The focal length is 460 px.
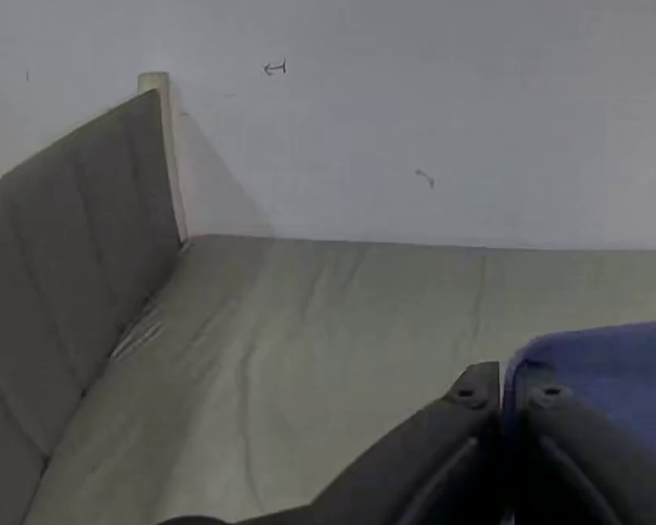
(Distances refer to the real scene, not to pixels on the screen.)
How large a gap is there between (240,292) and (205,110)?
39.7 centimetres

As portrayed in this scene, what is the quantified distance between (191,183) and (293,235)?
0.905ft

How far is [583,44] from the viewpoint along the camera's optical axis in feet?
2.465

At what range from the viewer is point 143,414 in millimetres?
697

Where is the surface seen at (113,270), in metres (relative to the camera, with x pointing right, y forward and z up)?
(-0.405, 0.825, -0.029)

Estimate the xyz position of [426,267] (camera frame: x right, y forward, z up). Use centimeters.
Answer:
(21.2, 98.9, -1.3)

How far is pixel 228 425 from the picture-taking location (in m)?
0.679

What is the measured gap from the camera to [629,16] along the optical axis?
0.691m

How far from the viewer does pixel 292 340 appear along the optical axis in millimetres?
828

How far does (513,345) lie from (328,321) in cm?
33.8

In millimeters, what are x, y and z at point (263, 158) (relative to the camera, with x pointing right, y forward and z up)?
(-151, 1026, 225)

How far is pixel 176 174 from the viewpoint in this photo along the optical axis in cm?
107.4

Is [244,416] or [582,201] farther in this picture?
[582,201]

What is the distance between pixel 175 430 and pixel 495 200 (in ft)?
2.623

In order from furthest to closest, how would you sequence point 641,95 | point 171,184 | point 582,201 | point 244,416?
point 171,184, point 582,201, point 641,95, point 244,416

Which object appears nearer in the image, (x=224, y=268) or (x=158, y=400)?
(x=158, y=400)

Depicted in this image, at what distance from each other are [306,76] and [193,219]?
46.0 centimetres

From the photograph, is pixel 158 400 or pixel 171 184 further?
pixel 171 184

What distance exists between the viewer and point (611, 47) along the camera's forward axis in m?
0.739

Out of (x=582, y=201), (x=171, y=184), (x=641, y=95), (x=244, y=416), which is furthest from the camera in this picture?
(x=171, y=184)

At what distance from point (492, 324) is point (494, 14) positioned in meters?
0.612

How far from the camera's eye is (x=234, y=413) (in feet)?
2.289

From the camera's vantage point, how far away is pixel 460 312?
857 mm
